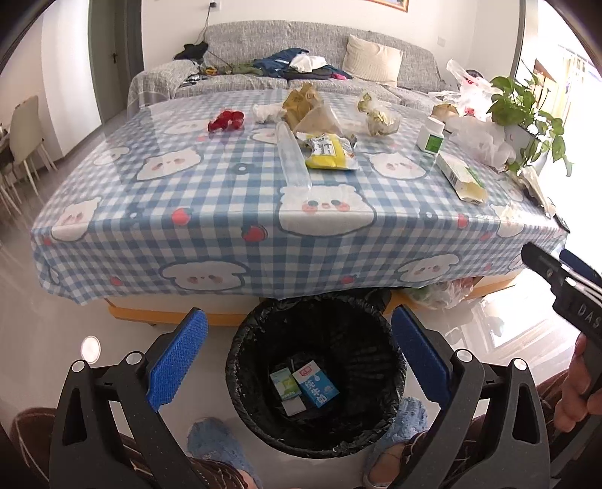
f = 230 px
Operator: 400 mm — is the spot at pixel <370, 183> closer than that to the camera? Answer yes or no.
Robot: yes
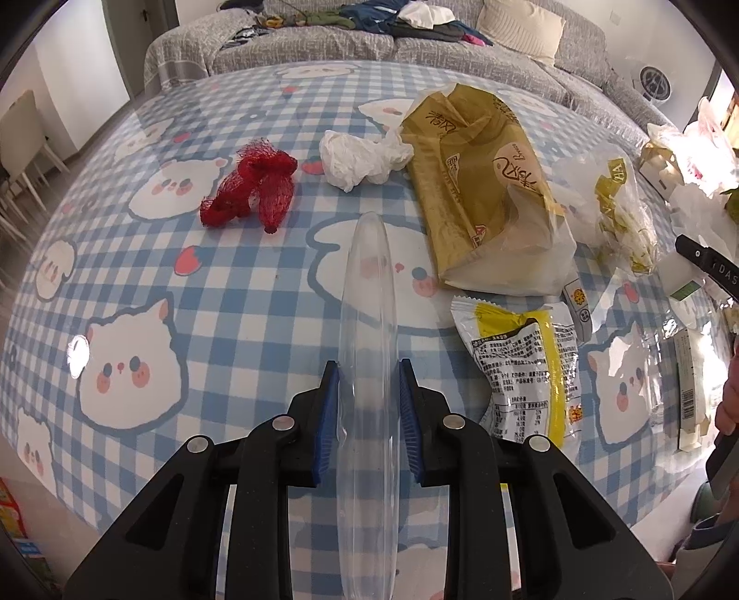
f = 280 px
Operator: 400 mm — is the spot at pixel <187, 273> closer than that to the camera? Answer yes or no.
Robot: yes
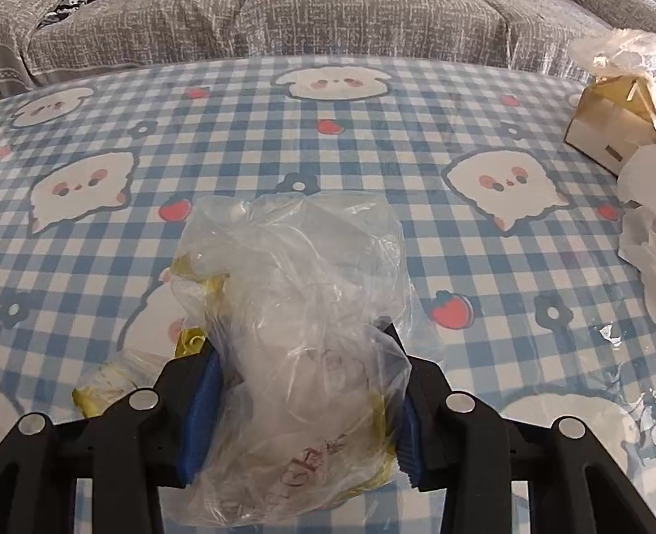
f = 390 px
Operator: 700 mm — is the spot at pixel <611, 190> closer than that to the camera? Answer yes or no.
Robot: yes
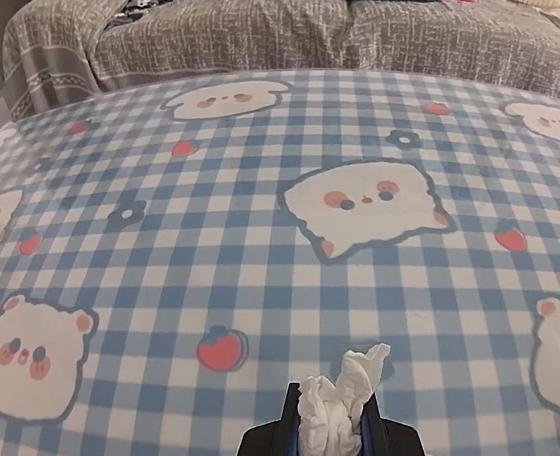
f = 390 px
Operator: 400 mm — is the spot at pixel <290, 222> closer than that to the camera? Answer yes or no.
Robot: yes
